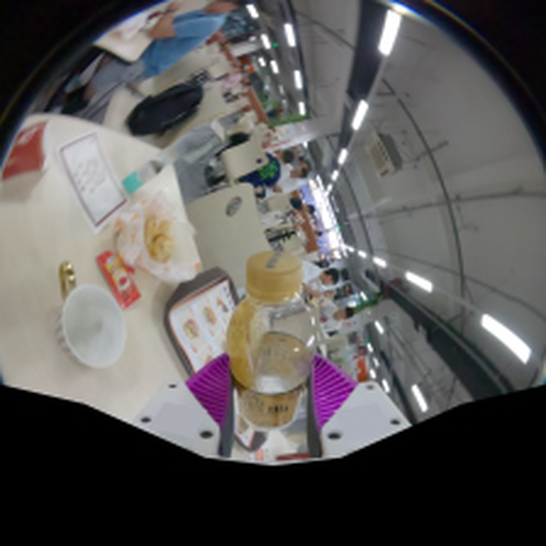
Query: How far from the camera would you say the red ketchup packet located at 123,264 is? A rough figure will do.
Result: 25 centimeters
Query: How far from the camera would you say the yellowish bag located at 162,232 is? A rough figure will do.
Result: 32 centimeters
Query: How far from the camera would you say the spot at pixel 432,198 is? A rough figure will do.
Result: 298 centimeters
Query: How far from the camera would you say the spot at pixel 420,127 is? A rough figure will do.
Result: 234 centimeters
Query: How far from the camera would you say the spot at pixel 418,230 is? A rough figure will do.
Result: 392 centimeters
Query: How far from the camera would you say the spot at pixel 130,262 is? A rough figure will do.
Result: 26 centimeters
